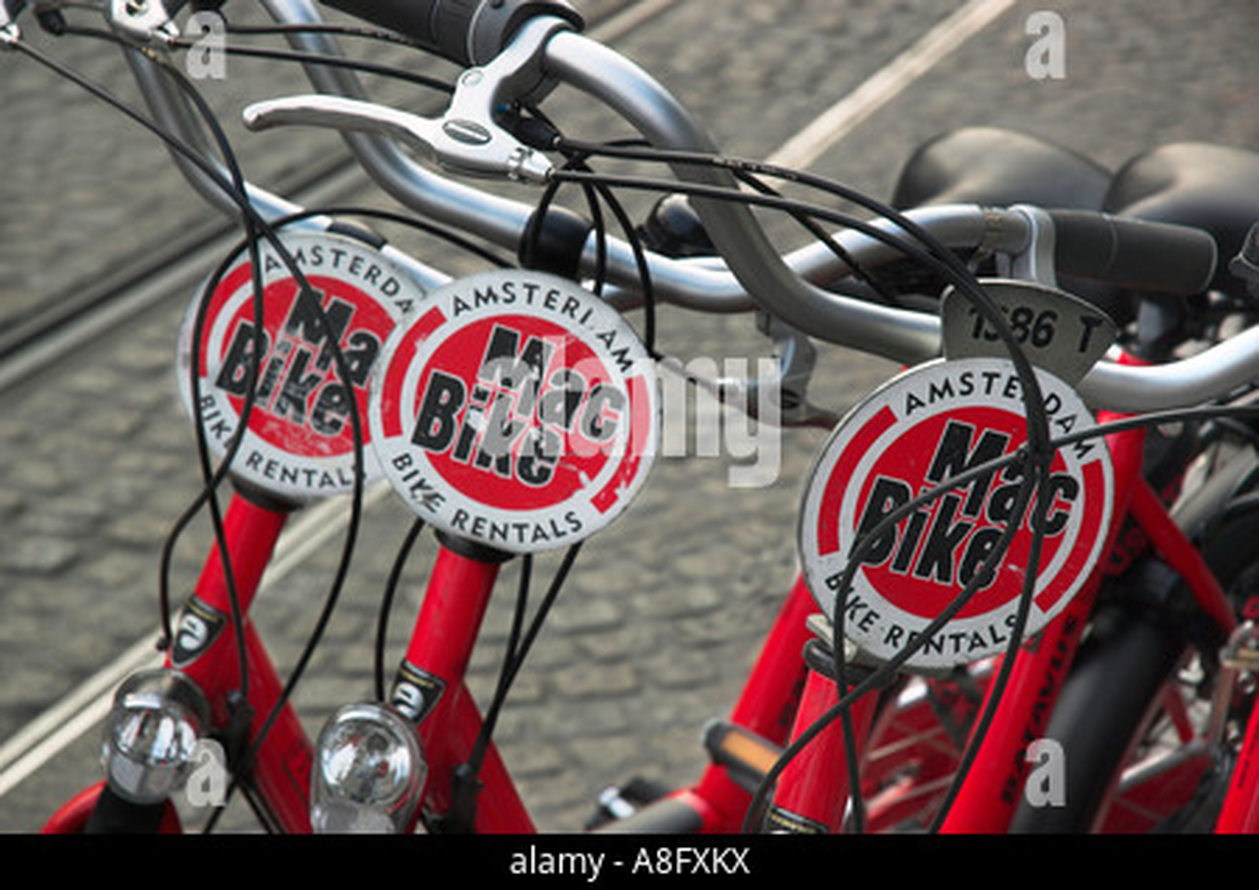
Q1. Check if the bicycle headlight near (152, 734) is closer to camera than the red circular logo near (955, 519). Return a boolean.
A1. false

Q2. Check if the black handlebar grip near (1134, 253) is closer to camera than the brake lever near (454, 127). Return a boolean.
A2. false

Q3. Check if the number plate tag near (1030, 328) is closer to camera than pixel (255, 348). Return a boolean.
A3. true

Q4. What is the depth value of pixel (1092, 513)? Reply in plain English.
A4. 1.30 metres.

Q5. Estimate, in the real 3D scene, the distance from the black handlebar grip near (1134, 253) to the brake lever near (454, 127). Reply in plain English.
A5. Best guess: 0.42 metres.

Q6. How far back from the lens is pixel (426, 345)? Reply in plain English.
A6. Somewhere near 1.33 metres.

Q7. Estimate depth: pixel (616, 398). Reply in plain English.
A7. Roughly 1.30 metres from the viewpoint.

